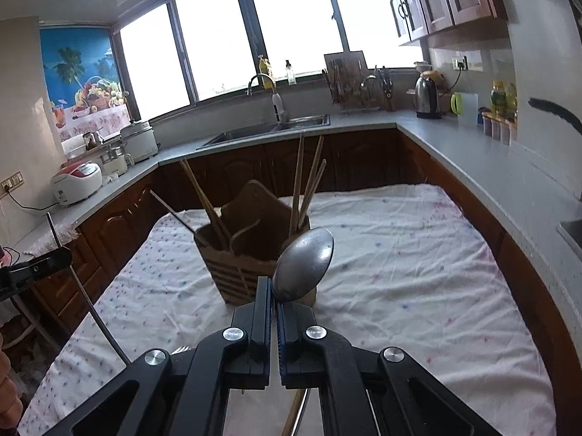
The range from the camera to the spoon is 10.1 centimeters.
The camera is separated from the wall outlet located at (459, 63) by 99.5 centimeters.
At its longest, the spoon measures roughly 3.7 centimeters.
